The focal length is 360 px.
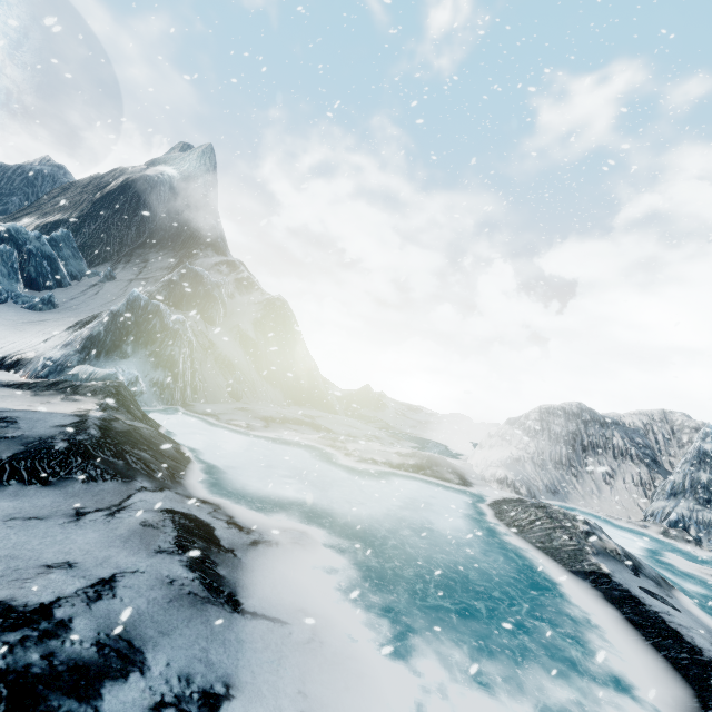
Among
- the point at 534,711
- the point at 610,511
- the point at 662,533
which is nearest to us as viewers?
the point at 534,711

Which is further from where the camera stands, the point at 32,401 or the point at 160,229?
the point at 160,229

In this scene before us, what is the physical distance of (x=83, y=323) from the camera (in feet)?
71.7

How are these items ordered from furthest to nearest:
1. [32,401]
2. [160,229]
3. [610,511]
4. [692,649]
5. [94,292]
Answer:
1. [160,229]
2. [94,292]
3. [610,511]
4. [32,401]
5. [692,649]

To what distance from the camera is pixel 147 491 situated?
7.03 metres

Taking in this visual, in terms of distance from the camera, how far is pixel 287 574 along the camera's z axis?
5.66m

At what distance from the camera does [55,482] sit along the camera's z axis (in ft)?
21.4

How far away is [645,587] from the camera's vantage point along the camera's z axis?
780cm

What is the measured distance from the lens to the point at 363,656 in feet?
14.2

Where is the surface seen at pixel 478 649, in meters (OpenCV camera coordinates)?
(1.80, 4.29, 5.21)

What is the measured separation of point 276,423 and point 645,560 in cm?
1625

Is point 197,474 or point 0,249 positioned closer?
point 197,474

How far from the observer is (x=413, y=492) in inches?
524

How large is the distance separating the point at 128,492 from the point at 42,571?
2953mm

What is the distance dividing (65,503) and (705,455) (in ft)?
80.3

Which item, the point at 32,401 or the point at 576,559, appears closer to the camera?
the point at 576,559

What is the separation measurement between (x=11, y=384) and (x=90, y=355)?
637cm

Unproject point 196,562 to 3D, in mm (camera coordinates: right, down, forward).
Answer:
(-2214, 2862, 4938)

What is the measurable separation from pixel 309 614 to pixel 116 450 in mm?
5632

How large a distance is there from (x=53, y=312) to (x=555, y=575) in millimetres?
32117

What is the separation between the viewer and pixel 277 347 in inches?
1298

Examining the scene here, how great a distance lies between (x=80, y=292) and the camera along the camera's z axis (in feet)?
100

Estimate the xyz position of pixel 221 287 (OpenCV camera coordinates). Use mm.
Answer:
(-12179, -6216, 32344)
